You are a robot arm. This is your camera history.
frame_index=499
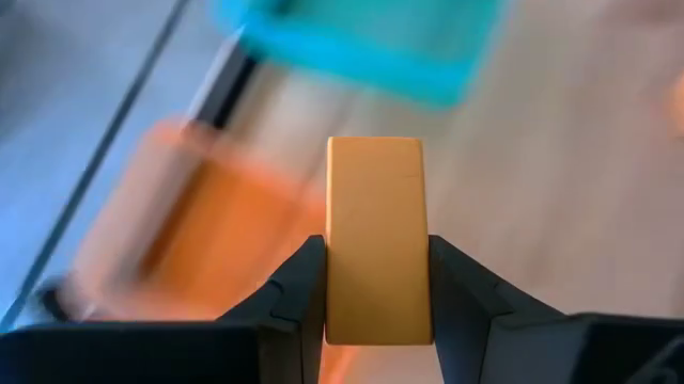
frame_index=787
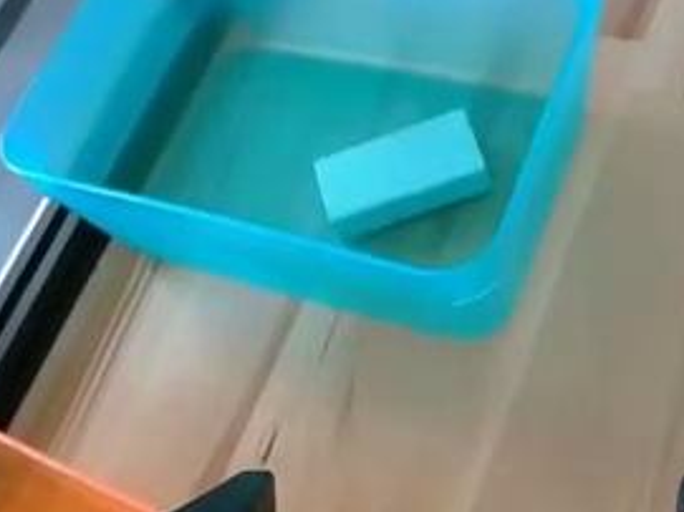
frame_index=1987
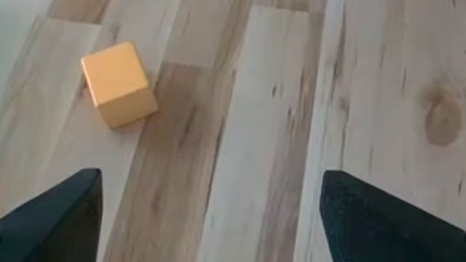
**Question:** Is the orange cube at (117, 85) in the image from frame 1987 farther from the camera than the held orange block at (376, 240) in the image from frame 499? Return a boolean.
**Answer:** True

